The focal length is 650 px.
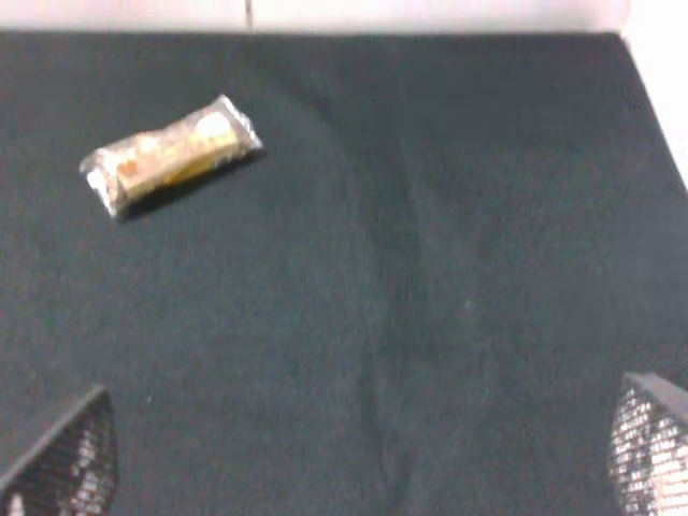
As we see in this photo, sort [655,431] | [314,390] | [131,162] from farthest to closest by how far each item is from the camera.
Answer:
[131,162]
[314,390]
[655,431]

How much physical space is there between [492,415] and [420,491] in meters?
0.069

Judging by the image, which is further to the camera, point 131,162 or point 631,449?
point 131,162

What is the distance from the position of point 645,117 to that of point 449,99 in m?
0.172

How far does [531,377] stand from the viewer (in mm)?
433

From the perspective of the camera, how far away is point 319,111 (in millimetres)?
558

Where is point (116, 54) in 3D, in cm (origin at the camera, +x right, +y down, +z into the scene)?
(-20.1, -18.0, 58.0)

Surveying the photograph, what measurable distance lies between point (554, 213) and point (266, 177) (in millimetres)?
227

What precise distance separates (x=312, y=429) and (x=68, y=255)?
0.212 meters

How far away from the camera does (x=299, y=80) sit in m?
0.578

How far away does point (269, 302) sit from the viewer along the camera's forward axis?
17.75 inches

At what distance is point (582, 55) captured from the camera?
0.623 metres

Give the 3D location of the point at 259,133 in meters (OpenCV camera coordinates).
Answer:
(-0.071, -0.103, 0.539)

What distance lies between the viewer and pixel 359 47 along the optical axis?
608 mm

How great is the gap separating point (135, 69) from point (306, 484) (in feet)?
1.260

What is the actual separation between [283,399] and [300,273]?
9.5 cm

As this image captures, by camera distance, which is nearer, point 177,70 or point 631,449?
point 631,449

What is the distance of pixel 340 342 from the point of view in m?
0.437

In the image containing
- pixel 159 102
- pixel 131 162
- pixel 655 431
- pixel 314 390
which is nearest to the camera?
pixel 655 431

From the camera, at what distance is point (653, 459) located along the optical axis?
101mm

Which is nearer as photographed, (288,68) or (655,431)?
(655,431)

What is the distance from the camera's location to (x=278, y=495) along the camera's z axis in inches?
14.96

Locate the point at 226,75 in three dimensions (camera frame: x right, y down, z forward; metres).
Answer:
(-0.105, -0.160, 0.575)
